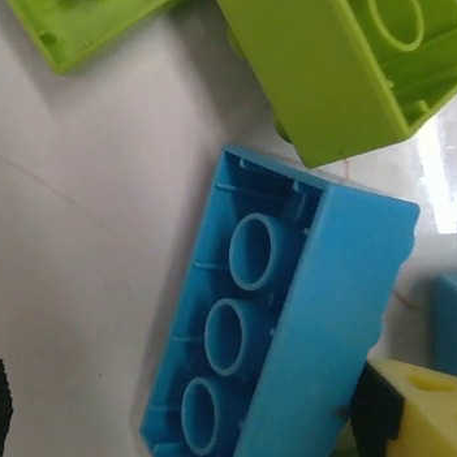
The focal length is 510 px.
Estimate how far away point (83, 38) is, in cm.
9.4
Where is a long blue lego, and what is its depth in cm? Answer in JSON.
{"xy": [301, 251], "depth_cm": 8.3}
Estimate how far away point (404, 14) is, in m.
0.078
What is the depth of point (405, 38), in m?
0.079
